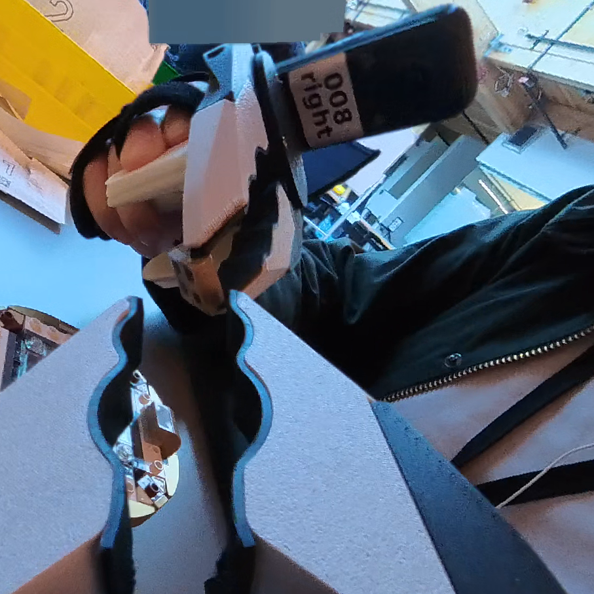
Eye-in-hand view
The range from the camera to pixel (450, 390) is 15.7 in.
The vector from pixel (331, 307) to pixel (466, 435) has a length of 6.3 in.
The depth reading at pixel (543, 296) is 16.0 in.
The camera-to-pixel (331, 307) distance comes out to 18.9 in.
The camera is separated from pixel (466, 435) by 14.5 in.
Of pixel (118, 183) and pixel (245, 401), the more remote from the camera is pixel (118, 183).
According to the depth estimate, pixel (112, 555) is 2.6 in from the camera.
